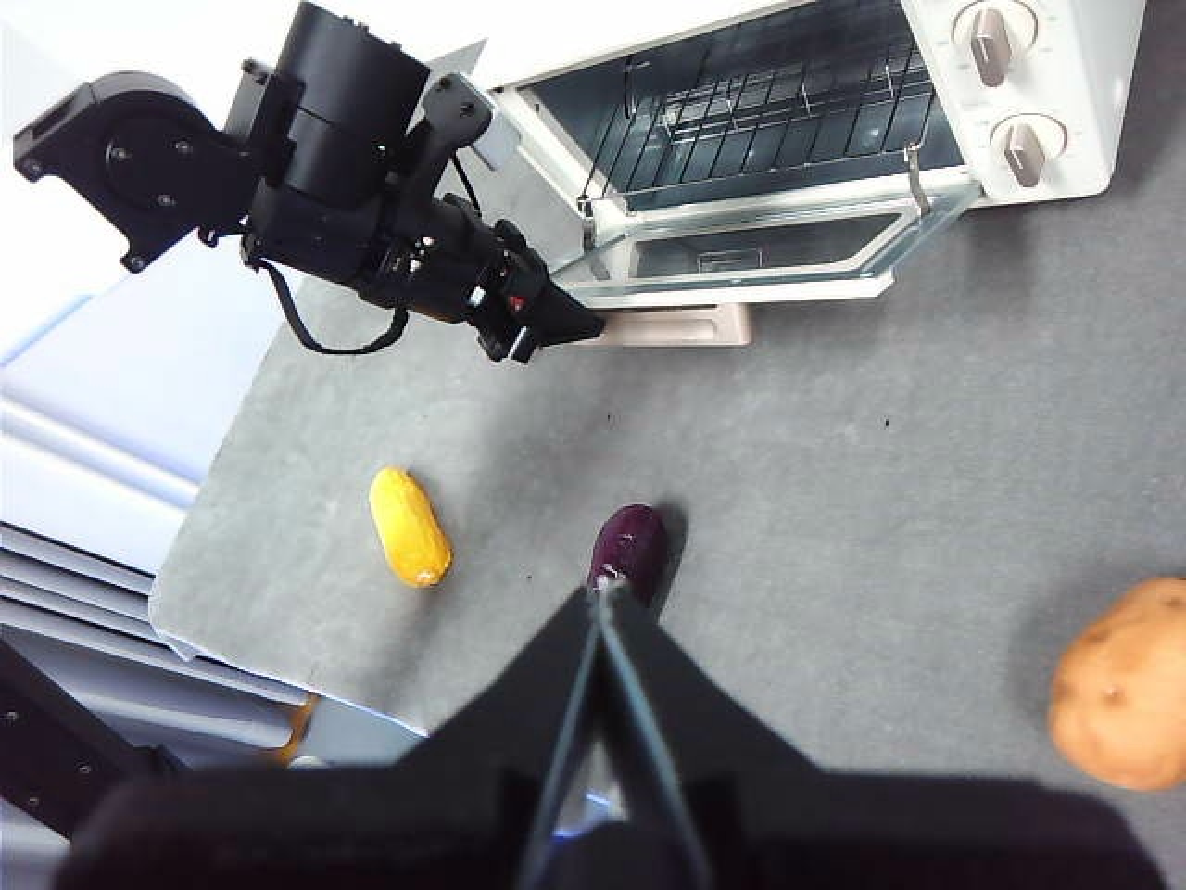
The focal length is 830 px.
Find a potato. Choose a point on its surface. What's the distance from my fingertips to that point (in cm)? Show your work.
Where the fingertips would meet: at (607, 603), depth ≈ 13.4 cm
Potato: at (1123, 683), depth ≈ 33.5 cm
Forward = object depth - fingertip depth = 33.5 - 13.4 = 20.1 cm
Right of the fingertips ≈ 20.6 cm
Down from the fingertips ≈ 7.0 cm
Distance = sqrt(forward^2 + right^2 + down^2) = sqrt(20.1^2 + 20.6^2 + 7.0^2) = 29.6 cm
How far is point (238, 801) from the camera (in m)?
0.06
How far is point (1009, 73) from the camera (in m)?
0.41
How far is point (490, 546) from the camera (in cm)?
65.4
